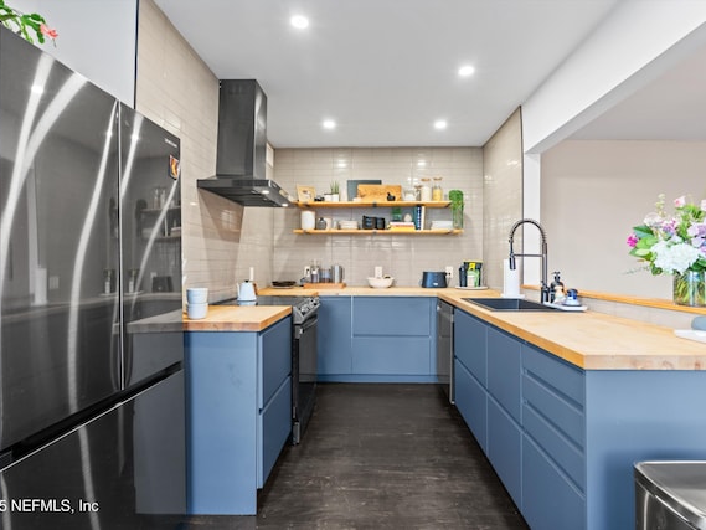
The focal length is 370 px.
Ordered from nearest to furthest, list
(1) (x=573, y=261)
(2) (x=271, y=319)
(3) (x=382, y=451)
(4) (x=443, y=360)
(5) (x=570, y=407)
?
(5) (x=570, y=407) → (2) (x=271, y=319) → (3) (x=382, y=451) → (4) (x=443, y=360) → (1) (x=573, y=261)

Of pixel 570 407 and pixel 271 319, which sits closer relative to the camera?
pixel 570 407

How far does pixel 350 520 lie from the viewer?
1.75 metres

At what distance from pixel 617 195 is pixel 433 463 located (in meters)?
3.60

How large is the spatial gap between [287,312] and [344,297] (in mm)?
1415

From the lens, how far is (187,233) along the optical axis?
2289mm

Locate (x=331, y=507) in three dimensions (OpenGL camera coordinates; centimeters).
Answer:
(-10, -121, -186)

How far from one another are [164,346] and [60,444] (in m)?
0.54

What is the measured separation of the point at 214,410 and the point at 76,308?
94cm

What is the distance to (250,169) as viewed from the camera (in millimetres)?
2739

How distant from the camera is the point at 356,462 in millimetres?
2263

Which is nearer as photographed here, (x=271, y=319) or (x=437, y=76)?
(x=271, y=319)

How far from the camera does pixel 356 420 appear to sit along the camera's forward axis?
2.87 meters

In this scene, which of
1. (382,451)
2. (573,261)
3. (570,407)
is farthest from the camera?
(573,261)

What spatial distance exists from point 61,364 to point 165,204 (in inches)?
28.7

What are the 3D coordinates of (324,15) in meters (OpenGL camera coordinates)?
(-0.15, 1.34, -2.01)

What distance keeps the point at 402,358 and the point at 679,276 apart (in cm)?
241

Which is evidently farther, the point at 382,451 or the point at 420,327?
the point at 420,327

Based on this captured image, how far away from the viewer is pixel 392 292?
3.72m

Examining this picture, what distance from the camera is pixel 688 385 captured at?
1119 millimetres

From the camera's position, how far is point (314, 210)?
14.3 ft

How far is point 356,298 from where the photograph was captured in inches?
144

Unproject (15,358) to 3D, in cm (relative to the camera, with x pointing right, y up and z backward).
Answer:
(-76, -21, -85)
